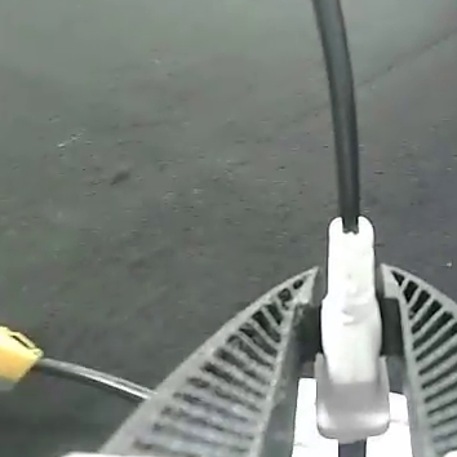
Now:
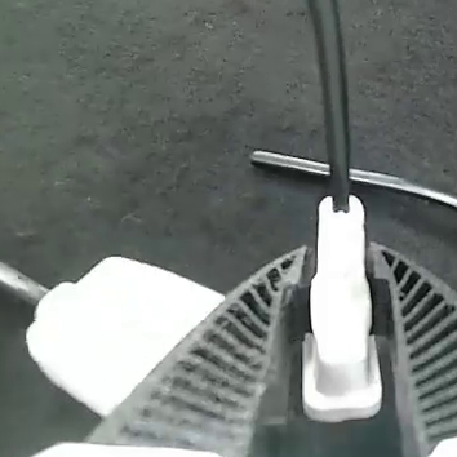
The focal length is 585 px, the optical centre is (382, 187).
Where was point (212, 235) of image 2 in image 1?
hidden
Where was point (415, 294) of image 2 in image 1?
on the gripper
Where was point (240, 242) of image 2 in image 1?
hidden
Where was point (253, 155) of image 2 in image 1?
hidden
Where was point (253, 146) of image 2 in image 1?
hidden
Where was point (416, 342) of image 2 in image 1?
on the gripper
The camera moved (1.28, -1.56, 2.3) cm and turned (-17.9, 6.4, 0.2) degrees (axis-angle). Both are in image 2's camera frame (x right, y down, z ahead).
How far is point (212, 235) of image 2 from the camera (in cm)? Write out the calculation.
Match in image 1: hidden, so can't triangulate
Depth by eye ≈ 16.5 cm
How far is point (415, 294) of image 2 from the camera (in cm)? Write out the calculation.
Match in image 1: it moves with the camera, so can't triangulate
Depth by eye ≈ 11.4 cm
